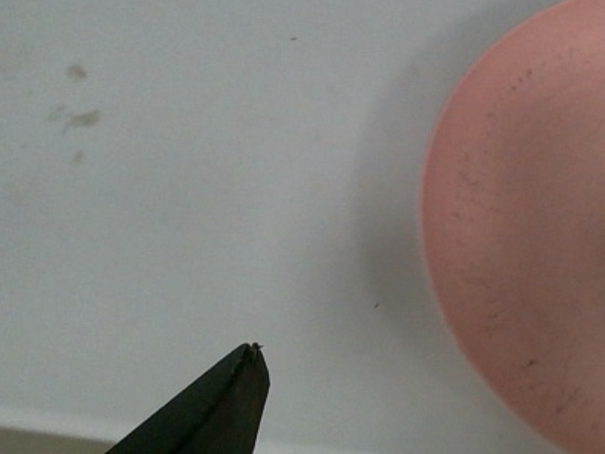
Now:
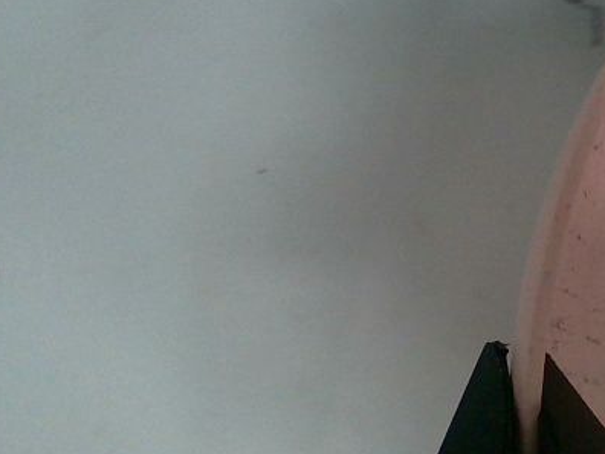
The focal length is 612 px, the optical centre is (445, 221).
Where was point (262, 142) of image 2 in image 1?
[295, 18]
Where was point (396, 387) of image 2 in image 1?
[393, 180]
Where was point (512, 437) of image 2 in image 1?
on the gripper
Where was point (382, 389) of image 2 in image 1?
[382, 181]
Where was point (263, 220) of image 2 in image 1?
[294, 69]
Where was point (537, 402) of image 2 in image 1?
on the gripper
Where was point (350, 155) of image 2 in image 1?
[362, 23]
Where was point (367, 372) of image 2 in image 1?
[370, 170]
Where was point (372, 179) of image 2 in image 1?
[378, 39]
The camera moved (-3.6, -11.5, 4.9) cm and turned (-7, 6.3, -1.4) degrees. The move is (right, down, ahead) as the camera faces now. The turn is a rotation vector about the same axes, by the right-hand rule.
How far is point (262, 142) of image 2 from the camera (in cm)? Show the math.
Match in image 1: (295, 18)
Lens distortion: small
Corrected for the turn = (295, 18) rotated by (7, -6.3, 1.4) degrees = (218, -83)
Disparity in y = -83 − 142 = -225 px
Pixels from centre = -83 − 221 = -304 px
Depth = (focal length × move down − pixels from centre × move ahead) / disparity = (612 × (-11.5) − (-304) × 4.9) / (-225) = (-7038 − (-1489.6)) / (-225) = -5548.4 / (-225) = 24.7 cm
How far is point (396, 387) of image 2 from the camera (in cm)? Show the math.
Match in image 1: (393, 180)
Lens distortion: small
Corrected for the turn = (393, 180) rotated by (7, -6.3, 1.4) degrees = (325, 100)
Disparity in y = 100 − 387 = -287 px
Pixels from centre = 100 − 221 = -121 px
Depth = (focal length × move down − pixels from centre × move ahead) / disparity = (612 × (-11.5) − (-121) × 4.9) / (-287) = (-7038 − (-592.9)) / (-287) = -6445.1 / (-287) = 22.5 cm
